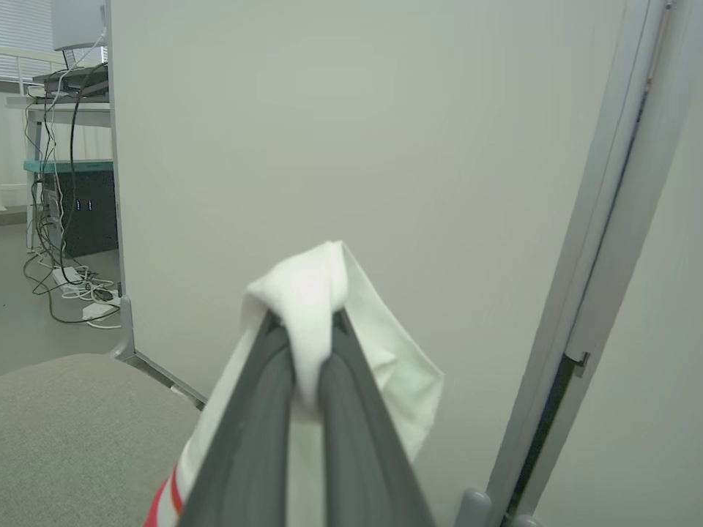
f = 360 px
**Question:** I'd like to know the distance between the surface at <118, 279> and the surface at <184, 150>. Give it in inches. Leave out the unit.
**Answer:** 46.0

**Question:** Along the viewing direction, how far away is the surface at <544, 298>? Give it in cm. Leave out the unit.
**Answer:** 44.6

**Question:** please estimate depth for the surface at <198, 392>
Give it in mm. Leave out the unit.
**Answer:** 856

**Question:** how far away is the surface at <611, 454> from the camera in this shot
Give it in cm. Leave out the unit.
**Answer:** 44.4

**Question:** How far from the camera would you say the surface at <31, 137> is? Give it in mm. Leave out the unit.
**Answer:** 1582

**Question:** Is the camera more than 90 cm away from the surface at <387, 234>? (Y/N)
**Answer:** N.

